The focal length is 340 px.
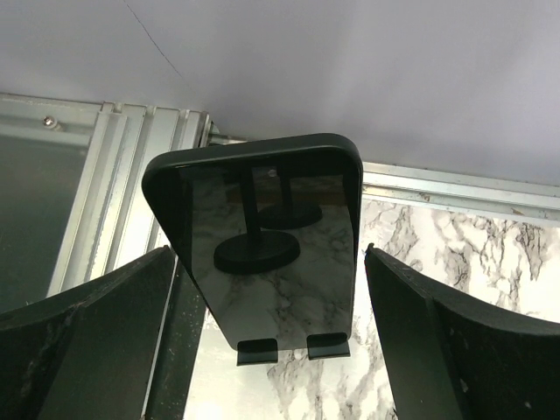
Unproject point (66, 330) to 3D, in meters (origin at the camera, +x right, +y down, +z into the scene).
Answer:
(-0.050, 0.027, 0.078)

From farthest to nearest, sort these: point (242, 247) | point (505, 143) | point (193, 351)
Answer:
point (193, 351) → point (505, 143) → point (242, 247)

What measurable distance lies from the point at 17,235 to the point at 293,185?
27.4 cm

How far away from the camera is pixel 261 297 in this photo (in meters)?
0.162

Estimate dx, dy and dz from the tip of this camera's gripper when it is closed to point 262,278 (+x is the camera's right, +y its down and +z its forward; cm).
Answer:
(-0.2, 0.9, 0.0)

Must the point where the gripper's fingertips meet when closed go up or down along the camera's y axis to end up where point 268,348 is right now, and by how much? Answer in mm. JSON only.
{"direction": "down", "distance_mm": 63}

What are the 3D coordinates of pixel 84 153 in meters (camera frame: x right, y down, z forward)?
(-0.166, -0.051, 0.286)

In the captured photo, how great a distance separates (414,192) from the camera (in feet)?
0.883

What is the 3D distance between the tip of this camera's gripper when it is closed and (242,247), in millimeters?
21

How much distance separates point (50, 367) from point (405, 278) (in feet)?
0.310

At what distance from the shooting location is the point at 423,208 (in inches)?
10.09

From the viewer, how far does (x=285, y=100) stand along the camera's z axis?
23.3cm

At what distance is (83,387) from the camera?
0.085 meters

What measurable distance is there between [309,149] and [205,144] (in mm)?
217

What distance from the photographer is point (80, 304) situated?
0.087 metres

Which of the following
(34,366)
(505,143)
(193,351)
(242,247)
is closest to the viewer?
(34,366)

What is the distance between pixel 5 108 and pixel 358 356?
35.9 centimetres

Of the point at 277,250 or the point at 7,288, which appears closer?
the point at 277,250

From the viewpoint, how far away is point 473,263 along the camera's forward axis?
24.4 cm

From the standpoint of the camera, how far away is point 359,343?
0.785 ft

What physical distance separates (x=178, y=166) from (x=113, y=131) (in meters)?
0.224

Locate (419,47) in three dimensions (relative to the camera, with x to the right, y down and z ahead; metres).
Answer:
(0.066, -0.080, 0.163)

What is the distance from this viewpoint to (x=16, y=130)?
294mm

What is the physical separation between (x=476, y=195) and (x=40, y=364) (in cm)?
28.9

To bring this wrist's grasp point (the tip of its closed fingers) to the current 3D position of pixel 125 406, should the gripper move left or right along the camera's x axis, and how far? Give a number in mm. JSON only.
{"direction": "left", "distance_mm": 43}

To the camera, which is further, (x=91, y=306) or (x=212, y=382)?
(x=212, y=382)

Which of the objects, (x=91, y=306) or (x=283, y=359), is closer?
(x=91, y=306)
